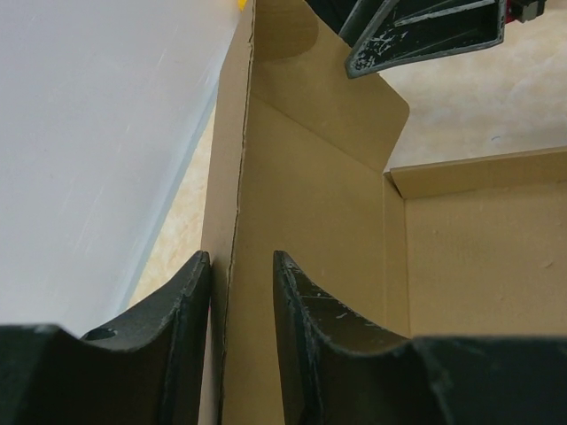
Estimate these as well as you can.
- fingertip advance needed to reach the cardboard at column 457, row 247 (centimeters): 11
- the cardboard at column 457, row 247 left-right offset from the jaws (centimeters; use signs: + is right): +19
